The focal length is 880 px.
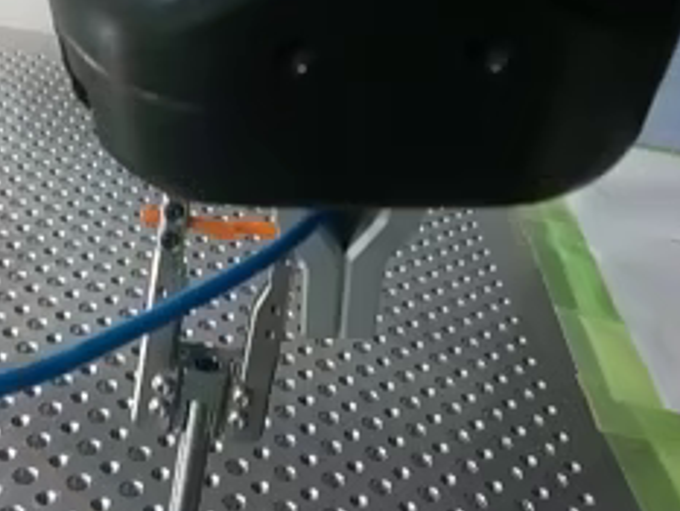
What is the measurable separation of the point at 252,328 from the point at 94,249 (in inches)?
12.15

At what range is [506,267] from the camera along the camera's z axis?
0.567 meters

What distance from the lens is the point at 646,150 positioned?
87.3 cm

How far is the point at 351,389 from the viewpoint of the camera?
16.50 inches

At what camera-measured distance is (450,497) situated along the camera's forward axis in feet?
1.209

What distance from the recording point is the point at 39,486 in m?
0.324

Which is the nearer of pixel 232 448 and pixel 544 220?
pixel 232 448

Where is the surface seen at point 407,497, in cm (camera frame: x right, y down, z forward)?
(2.7, 9.9, 36.3)

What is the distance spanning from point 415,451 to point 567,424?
0.282ft

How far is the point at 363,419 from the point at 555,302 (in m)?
0.185

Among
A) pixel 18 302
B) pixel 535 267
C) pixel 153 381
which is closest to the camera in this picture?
pixel 153 381

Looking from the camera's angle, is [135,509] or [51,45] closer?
[135,509]

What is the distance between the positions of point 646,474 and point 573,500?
0.048m

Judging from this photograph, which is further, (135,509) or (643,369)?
(643,369)

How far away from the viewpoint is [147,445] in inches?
14.05

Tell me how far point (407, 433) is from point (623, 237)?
1.060 ft

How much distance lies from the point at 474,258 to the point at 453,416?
171 mm

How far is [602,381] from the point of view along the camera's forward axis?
472 mm

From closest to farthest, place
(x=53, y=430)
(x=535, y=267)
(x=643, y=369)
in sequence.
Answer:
(x=53, y=430) → (x=643, y=369) → (x=535, y=267)

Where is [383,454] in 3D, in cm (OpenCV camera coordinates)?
(1.9, 8.6, 38.6)

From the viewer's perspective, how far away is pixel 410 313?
491mm

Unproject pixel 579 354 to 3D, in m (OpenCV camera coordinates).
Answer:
(0.129, 0.054, 0.491)

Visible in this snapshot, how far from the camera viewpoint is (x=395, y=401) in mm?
418
